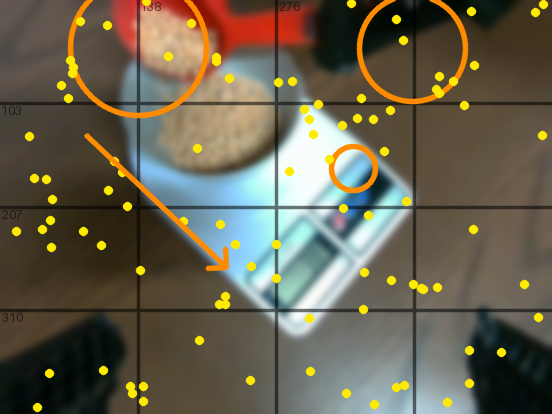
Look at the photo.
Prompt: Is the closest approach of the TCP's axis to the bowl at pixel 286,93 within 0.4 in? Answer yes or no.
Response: no

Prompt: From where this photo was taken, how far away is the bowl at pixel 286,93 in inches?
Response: 11.0

